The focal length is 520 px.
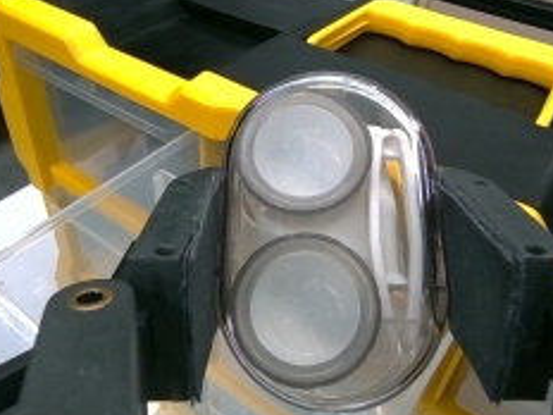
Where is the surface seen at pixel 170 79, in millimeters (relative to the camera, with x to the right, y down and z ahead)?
(-42, -51, 203)

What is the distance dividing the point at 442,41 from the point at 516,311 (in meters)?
0.212

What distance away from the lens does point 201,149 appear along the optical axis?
0.205 metres

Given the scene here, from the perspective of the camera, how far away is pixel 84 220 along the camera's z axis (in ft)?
0.571

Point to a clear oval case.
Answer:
(332, 258)

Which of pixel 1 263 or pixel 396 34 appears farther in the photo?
pixel 396 34

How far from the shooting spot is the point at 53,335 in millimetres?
62

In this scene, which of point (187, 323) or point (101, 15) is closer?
point (187, 323)

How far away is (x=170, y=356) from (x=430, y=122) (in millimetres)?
138

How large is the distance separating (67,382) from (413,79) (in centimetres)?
18.3

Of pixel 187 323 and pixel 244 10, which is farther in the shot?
pixel 244 10

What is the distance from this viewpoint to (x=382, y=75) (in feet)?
0.680

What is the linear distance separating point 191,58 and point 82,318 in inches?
6.84

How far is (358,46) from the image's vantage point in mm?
255

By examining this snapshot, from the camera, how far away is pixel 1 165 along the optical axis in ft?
5.051

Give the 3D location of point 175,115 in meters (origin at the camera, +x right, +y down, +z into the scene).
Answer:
(-0.039, -0.035, 0.198)

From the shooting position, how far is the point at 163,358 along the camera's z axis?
0.247ft

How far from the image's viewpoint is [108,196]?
0.586 feet
